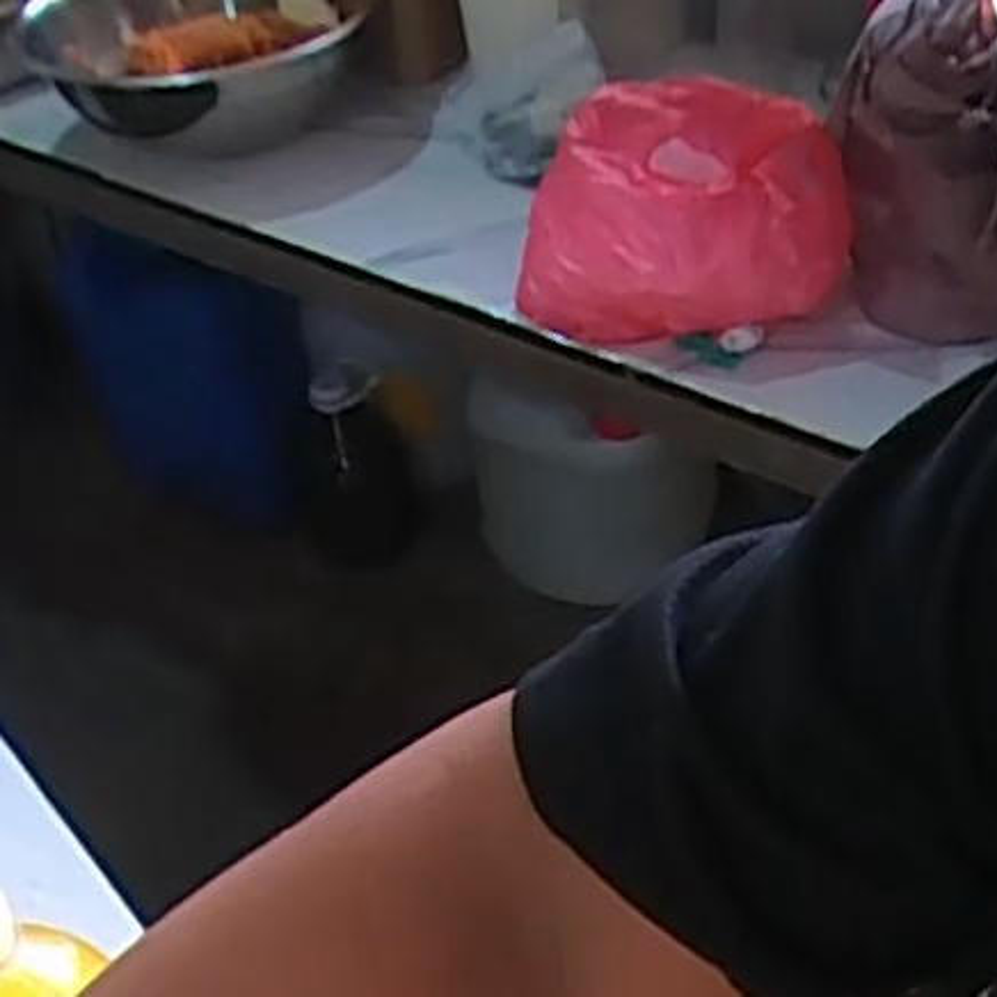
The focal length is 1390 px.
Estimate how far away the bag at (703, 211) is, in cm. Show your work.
Endpoints: (527, 225), (852, 225)
True span ≈ 25.1 cm
Apparent span = 852 - 527 = 325 px
Depth = focal length × true span / apparent span = 1390 × 25.1 / 325 = 107.4 cm
